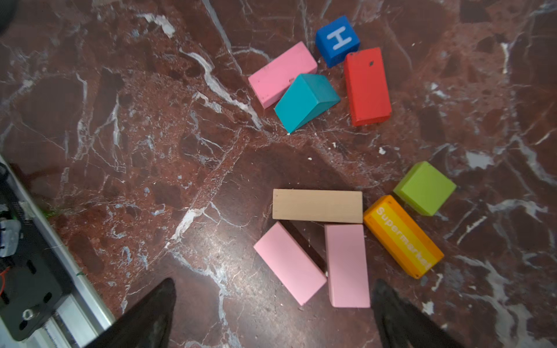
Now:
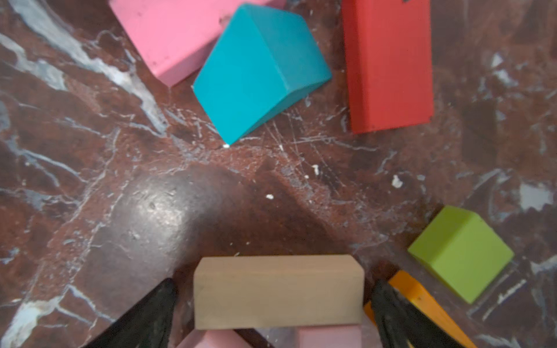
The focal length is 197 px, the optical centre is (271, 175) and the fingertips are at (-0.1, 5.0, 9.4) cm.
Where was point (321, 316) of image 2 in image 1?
[338, 216]
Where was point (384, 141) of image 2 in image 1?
[372, 129]
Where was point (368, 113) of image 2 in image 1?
[357, 113]
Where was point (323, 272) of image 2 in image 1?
[338, 191]
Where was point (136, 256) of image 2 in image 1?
[242, 187]
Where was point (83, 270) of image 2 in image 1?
[217, 194]
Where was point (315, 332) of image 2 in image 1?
[335, 225]
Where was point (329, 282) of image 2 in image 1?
[342, 197]
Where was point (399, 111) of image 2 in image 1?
[372, 111]
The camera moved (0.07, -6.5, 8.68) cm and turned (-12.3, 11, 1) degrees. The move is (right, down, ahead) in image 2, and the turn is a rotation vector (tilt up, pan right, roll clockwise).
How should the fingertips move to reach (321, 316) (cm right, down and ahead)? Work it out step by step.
In image 1: (338, 216)
Lens distortion: small
With the camera's turn undone = (338, 216) rotated by (12.3, -11, -1) degrees = (297, 171)
Shift in y = 171 - 316 = -145 px
Pixels from centre = 171 - 175 = -4 px
Depth = (focal length * move down - pixels from centre * move ahead) / shift = (197 * (-6.5) - (-4) * 8.68) / (-145) = (-1280.5 - (-34.72)) / (-145) = -1245.78 / (-145) = 8.6 cm
Right of the camera ≈ 2.2 cm
Down from the camera ≈ 5.8 cm
From the fingertips = (right, down, depth) - fingertips = (2.2, 5.8, 8.6) - (-0.1, 5.0, 9.4) = (2.3, 0.8, -0.8) cm
Between the fingers? maybe
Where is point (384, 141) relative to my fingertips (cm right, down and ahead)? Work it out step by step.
In image 1: (372, 129)
Lens distortion: small, but non-square pixels can throw off triangulation
Estimated depth ≈ 9.7 cm
Right of the camera = (x - centre x) * depth / focal length = (384 - 271) * 9.7 / 197 = 5.6 cm
Down from the camera = (y - centre y) * depth / focal length = (141 - 175) * 9.7 / 197 = -1.7 cm
From the fingertips = (right, down, depth) - fingertips = (5.6, -1.7, 9.7) - (-0.1, 5.0, 9.4) = (5.7, -6.7, 0.3) cm
Between the fingers? no
